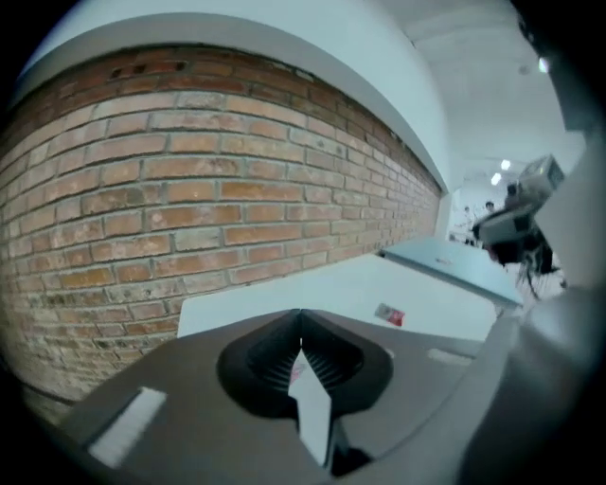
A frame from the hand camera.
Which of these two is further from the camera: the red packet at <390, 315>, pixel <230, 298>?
pixel <230, 298>
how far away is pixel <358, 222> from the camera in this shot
about 60.1 cm
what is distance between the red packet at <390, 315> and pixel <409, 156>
about 105.7 cm
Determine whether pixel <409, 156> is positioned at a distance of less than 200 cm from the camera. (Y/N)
Y
